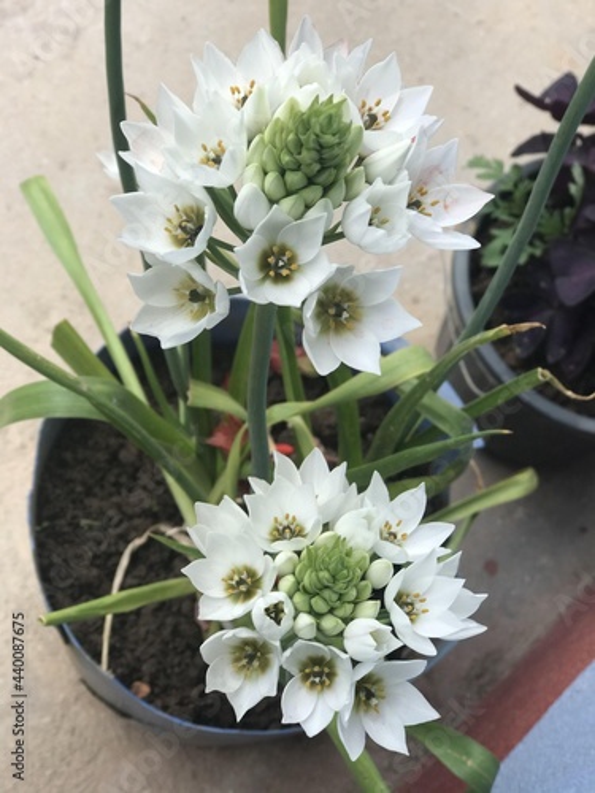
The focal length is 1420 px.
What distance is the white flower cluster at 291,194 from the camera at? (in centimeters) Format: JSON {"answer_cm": 45.7}
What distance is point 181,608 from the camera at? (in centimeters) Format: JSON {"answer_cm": 69.5}
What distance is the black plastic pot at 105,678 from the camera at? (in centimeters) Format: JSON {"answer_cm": 64.2}
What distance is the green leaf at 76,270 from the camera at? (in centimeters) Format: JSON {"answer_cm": 64.1}
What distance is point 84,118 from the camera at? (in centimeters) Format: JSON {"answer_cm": 89.5}
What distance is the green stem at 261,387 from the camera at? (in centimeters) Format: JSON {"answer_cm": 51.8}
